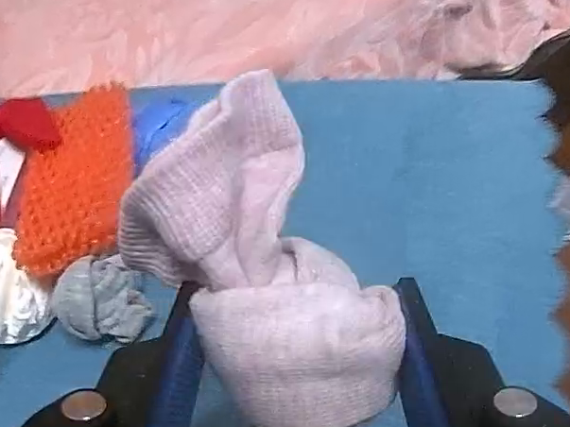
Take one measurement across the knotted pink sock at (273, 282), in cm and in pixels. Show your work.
True size ≈ 6.3 cm
Edge pixels: (177, 136), (367, 424)
Size in the image = √((367 - 177)² + (424 - 136)²) = 345 px
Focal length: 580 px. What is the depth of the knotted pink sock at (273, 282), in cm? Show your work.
Distance from the camera = focal length · true size / size in the image = 580 · 6.3 / 345 = 10.6 cm
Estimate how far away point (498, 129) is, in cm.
33.8
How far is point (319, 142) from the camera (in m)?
0.36
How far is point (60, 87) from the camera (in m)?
0.59
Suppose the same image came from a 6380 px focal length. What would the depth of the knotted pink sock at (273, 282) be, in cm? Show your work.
Distance from the camera = focal length · true size / size in the image = 6380 · 6.3 / 345 = 116.5 cm
